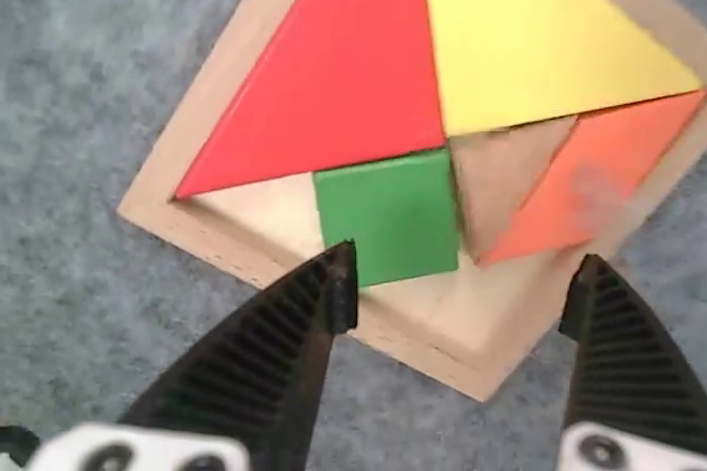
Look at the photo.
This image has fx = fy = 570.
Quick check: width of the green square?
Answer: 0.039 metres
Find the distance between the yellow triangle at (x=532, y=46) and the green square at (x=391, y=205).
Answer: 0.058 metres
What's the distance to the red triangle at (x=337, y=93) from the camera position?
Answer: 0.150 metres
